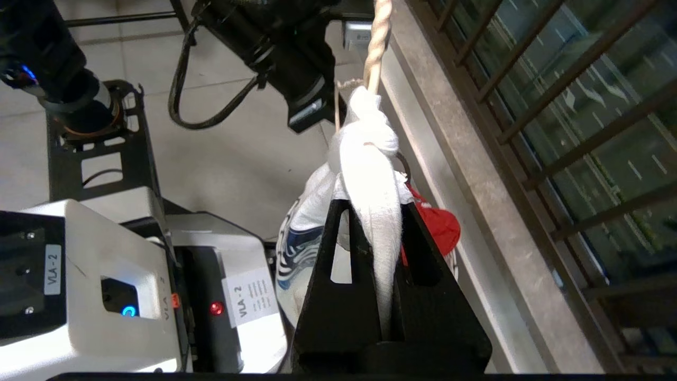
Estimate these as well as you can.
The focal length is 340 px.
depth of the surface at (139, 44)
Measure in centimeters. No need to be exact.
127 cm
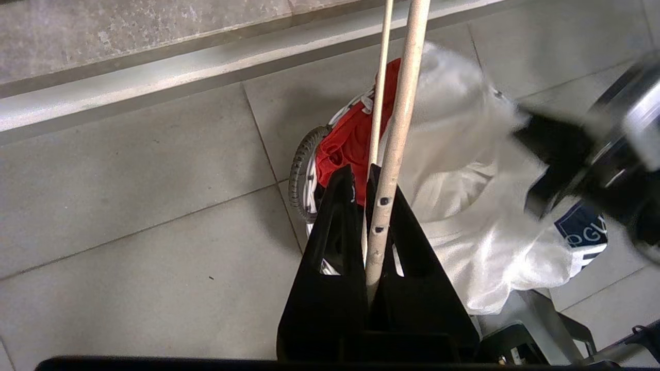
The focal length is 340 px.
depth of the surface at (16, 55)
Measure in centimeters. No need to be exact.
42 cm
